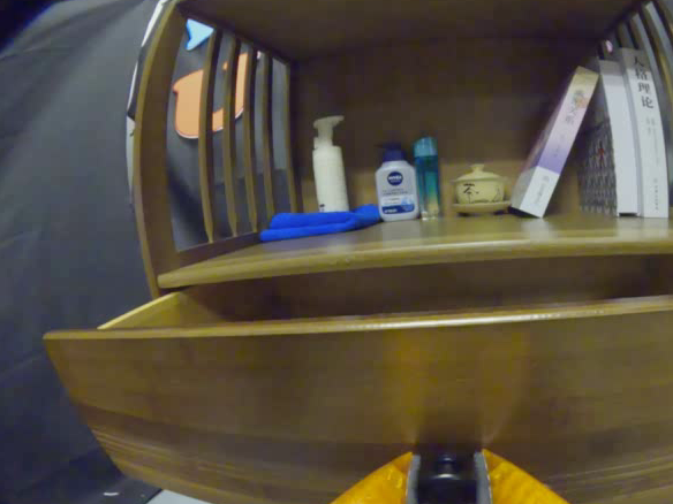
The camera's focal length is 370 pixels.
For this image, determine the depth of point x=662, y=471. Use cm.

Somewhere near 8.7 cm.

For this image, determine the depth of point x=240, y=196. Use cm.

Somewhere near 48.9 cm.

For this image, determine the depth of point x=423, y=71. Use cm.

Somewhere near 54.6 cm.

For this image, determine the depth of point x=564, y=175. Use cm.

Somewhere near 50.0 cm.

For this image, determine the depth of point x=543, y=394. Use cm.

Somewhere near 10.5 cm.

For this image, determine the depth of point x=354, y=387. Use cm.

Somewhere near 12.7 cm.

